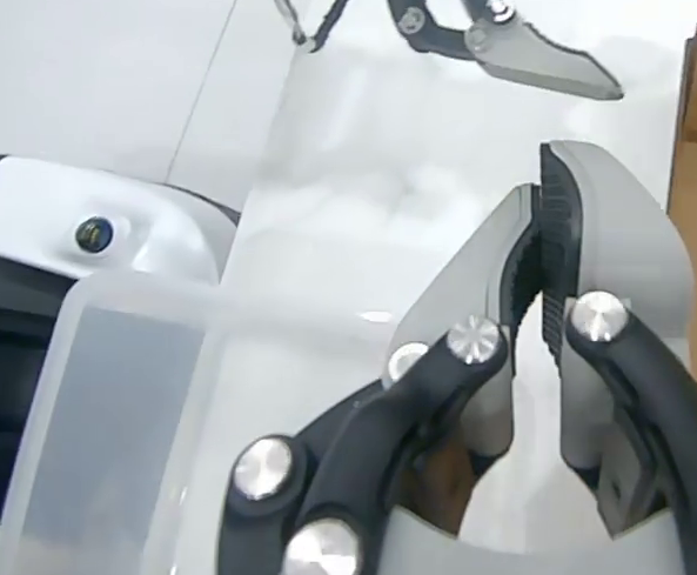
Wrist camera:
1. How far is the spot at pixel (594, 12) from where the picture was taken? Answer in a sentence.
The spot at pixel (594, 12) sits about 30.4 cm away.
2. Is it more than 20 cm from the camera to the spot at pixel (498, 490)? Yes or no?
yes
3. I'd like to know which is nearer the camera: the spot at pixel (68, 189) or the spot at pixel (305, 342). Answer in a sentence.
The spot at pixel (305, 342) is closer to the camera.
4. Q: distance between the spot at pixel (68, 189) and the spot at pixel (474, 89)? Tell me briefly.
75.3 cm or so.
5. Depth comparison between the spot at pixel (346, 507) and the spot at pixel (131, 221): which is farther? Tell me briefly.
The spot at pixel (131, 221), I'd say.
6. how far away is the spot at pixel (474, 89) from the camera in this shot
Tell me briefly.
Roughly 33.0 cm.
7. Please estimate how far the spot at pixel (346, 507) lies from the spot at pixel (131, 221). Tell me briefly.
Close to 84.7 cm.
